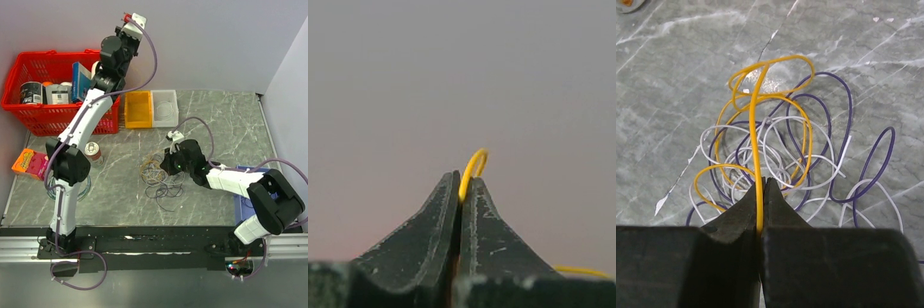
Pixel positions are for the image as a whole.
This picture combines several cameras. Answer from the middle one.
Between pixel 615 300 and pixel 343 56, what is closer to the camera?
pixel 615 300

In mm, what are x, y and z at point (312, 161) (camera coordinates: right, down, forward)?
(-106, 5, 336)

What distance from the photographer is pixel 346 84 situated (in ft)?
0.994

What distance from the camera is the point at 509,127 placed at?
0.339 metres

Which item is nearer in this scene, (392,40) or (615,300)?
(615,300)

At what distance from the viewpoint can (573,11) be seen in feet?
0.952

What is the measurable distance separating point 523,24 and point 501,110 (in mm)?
64

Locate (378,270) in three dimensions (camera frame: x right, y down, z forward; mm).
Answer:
(-13, 18, 76)

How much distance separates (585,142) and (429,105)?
12.5cm

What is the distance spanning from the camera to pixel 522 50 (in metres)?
0.303

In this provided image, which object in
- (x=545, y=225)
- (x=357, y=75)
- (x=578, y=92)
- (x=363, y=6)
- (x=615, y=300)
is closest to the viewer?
(x=615, y=300)

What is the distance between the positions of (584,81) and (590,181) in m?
0.097

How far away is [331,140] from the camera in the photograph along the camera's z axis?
0.327m

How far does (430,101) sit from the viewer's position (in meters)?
0.318

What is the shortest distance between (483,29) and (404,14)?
50mm

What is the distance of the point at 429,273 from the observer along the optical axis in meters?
0.075

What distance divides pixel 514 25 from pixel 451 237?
0.222 m

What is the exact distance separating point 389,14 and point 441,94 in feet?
0.212

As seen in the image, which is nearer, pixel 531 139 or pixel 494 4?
pixel 494 4

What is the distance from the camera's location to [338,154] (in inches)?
13.19

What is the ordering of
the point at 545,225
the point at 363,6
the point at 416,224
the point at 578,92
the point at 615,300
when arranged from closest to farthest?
the point at 615,300 < the point at 416,224 < the point at 363,6 < the point at 578,92 < the point at 545,225

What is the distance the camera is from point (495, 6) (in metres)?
0.283

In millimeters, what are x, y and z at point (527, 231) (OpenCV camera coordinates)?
(57, 67, 409)
